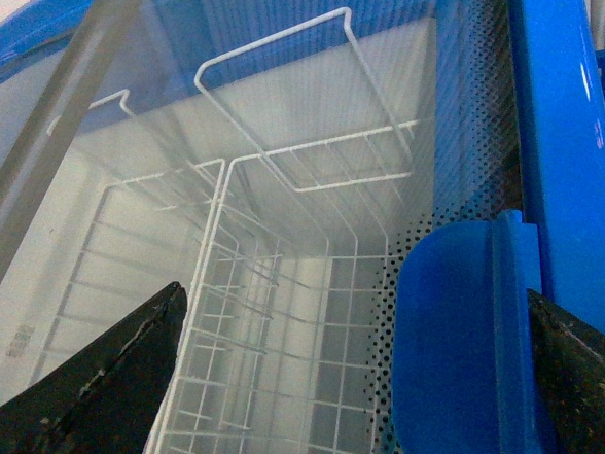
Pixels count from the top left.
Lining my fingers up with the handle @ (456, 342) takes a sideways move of 0.030 m to the right.
